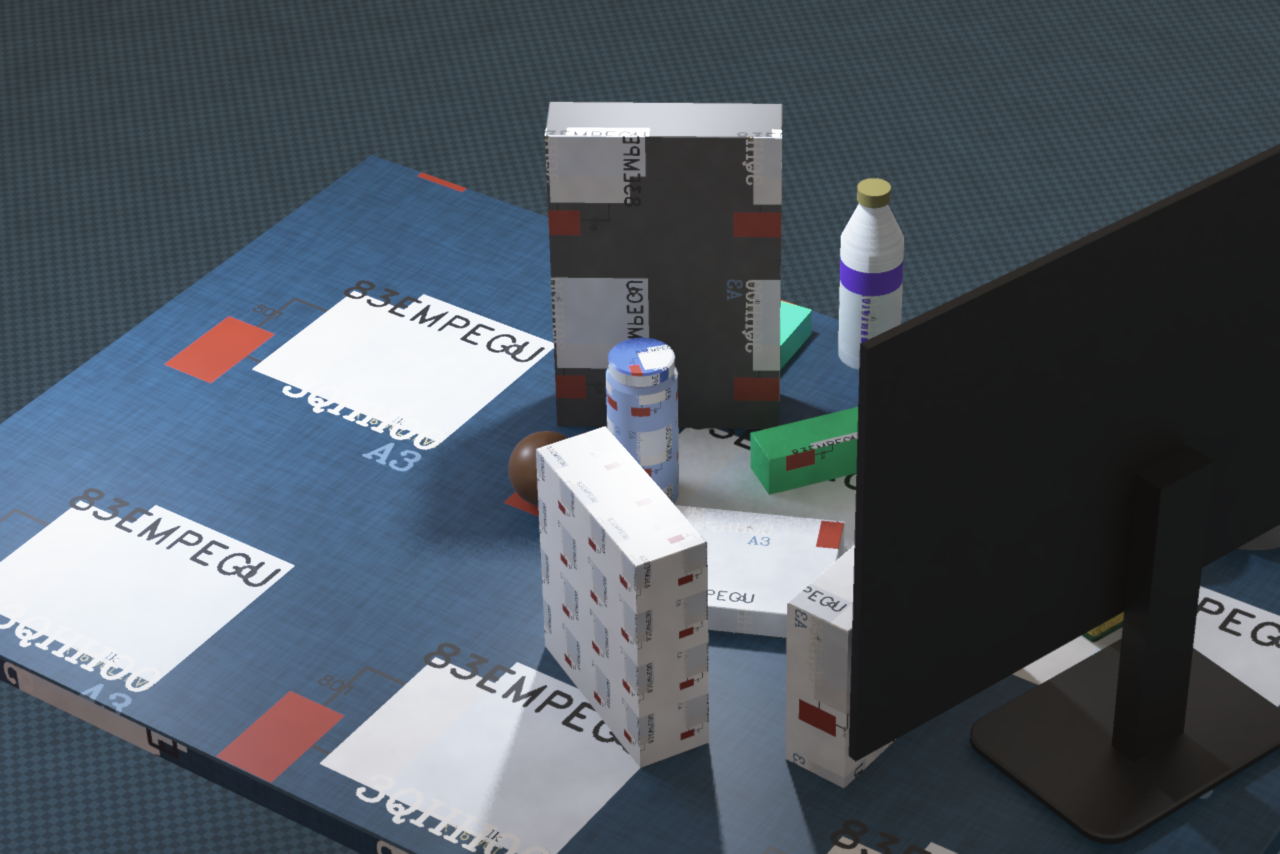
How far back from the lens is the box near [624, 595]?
244 centimeters
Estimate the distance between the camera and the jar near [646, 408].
271 centimeters
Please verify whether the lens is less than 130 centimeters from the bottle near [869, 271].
Nope
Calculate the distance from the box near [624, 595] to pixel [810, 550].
30 centimeters
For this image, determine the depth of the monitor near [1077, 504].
233 centimeters
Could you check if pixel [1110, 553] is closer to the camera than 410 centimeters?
Yep
